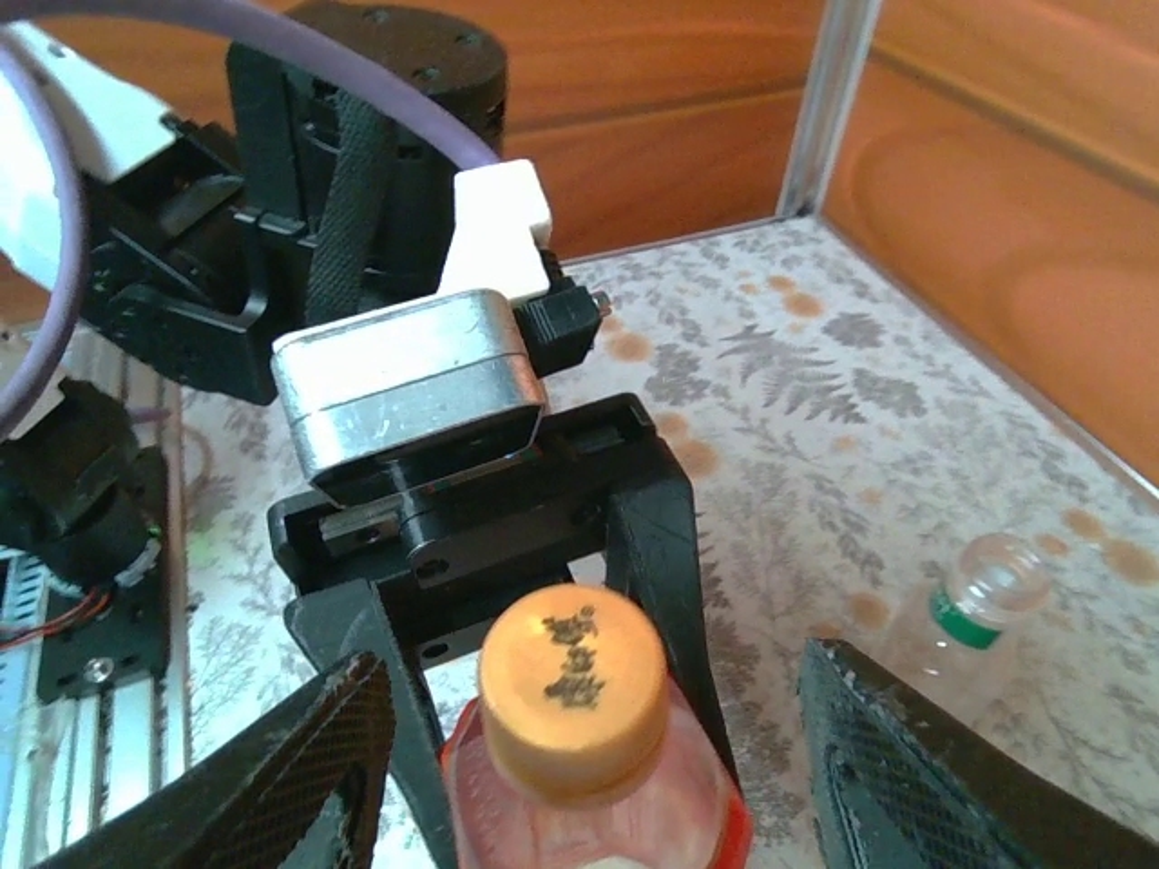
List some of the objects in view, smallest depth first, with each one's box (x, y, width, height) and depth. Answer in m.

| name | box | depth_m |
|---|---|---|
| clear plastic bottle | [444, 583, 308, 286] | 0.099 |
| clear plastic bottle | [878, 534, 174, 190] | 0.344 |

